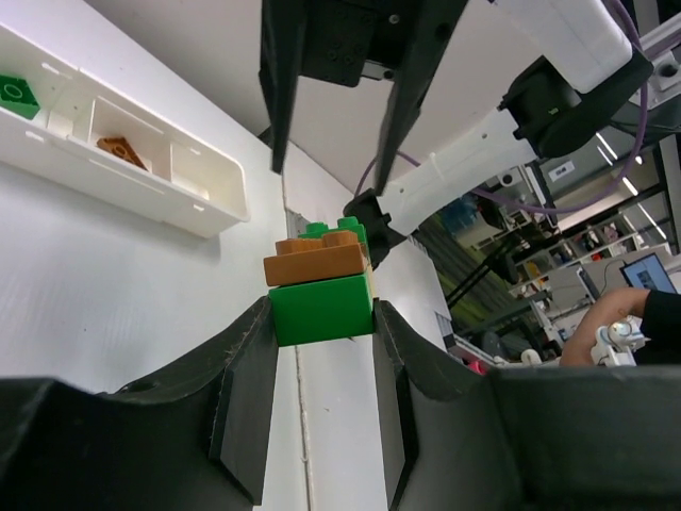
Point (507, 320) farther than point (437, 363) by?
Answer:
Point (507, 320) is 300 centimetres farther back.
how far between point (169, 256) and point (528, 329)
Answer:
Roughly 247 centimetres.
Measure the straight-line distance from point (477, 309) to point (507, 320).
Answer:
Looks like 72 centimetres.
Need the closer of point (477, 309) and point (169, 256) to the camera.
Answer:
Closer: point (169, 256)
